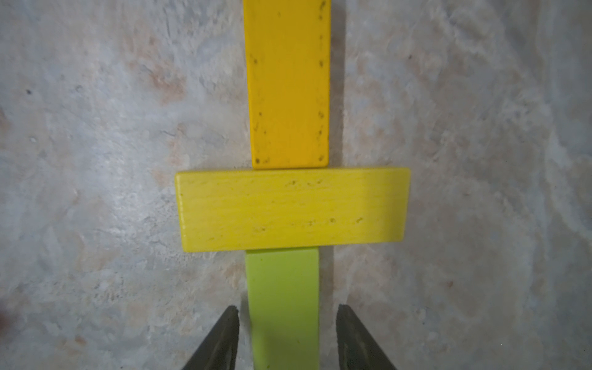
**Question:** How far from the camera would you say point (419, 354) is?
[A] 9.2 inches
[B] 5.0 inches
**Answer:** B

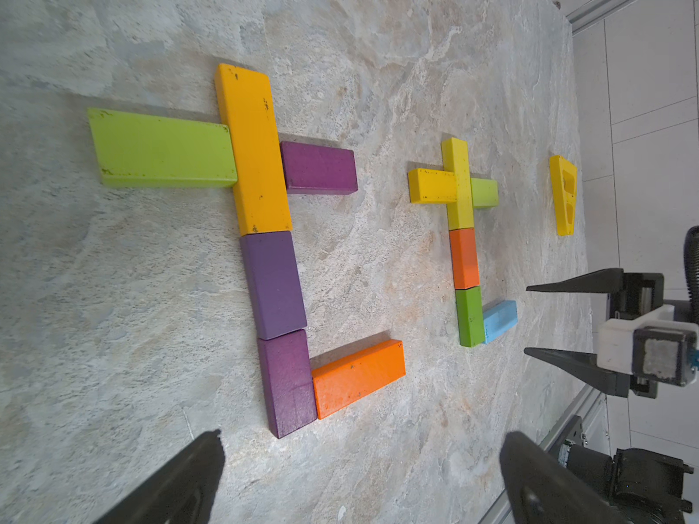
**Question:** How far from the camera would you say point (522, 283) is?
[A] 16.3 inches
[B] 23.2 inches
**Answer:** A

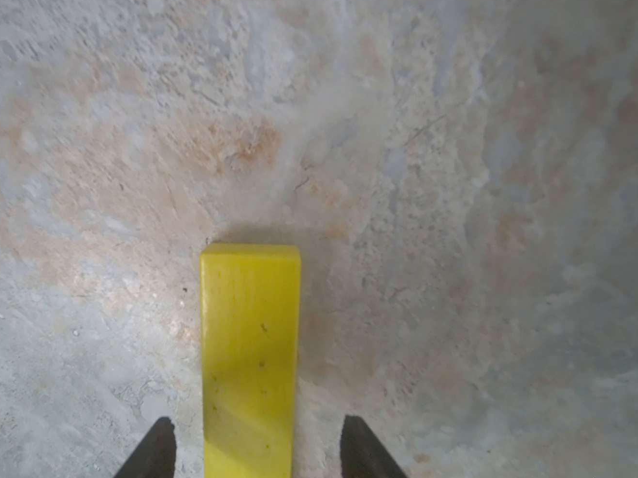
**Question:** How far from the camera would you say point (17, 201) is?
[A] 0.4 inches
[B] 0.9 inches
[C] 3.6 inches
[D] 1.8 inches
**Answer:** C

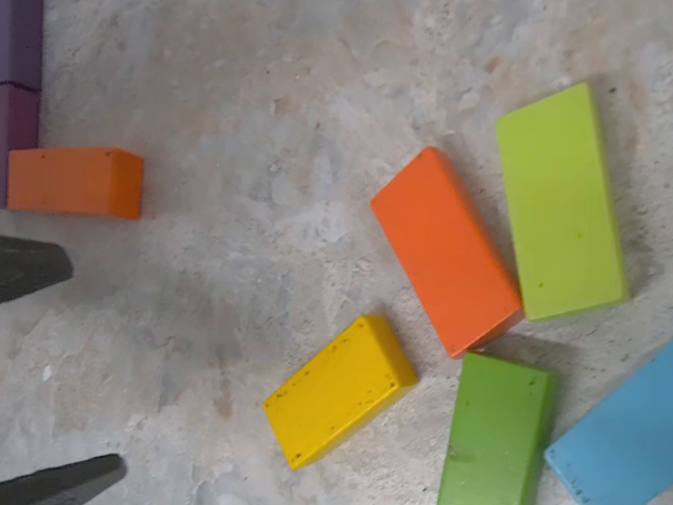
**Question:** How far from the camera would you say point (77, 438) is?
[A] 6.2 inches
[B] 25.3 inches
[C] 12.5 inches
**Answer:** C

